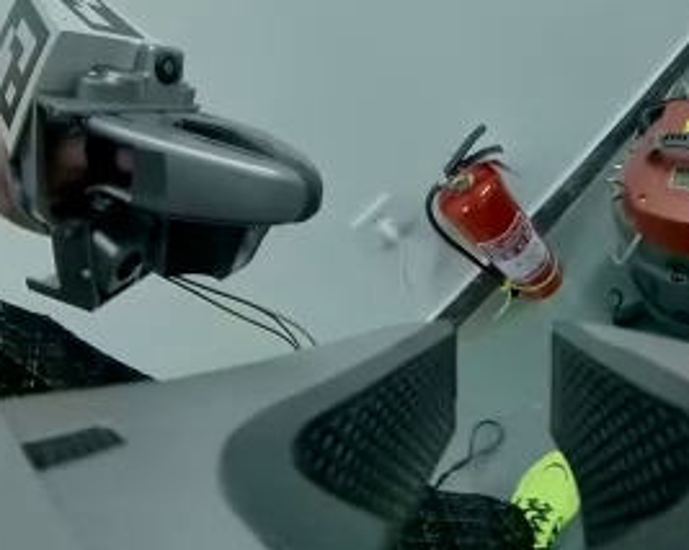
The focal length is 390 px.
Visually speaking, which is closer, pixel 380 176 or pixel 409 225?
pixel 380 176

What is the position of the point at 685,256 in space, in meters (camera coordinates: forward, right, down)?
(0.386, 0.429, 0.010)

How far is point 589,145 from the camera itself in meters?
0.82

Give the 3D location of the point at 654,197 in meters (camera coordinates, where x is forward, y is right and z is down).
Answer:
(0.384, 0.386, -0.075)

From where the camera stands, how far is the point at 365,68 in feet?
1.91

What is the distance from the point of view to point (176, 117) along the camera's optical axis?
20.7 centimetres

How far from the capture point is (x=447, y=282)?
93.8cm

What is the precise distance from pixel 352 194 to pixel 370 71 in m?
0.23

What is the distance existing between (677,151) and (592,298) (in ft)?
1.67

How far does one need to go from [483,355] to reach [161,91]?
2.973 feet

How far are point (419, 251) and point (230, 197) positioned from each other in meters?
0.72

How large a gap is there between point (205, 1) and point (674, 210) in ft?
2.29

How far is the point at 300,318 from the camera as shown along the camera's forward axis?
85.9 cm

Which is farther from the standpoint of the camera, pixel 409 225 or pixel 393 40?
pixel 409 225

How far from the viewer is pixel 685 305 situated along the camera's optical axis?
1.678 ft

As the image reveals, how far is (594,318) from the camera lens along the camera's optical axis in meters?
0.78

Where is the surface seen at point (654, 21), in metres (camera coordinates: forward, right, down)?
(0.634, 0.782, -0.629)

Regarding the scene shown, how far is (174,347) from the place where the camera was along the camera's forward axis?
82.0 cm

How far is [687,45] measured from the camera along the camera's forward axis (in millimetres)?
702

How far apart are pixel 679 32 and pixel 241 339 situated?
140.3cm

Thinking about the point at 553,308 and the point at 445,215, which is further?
the point at 553,308
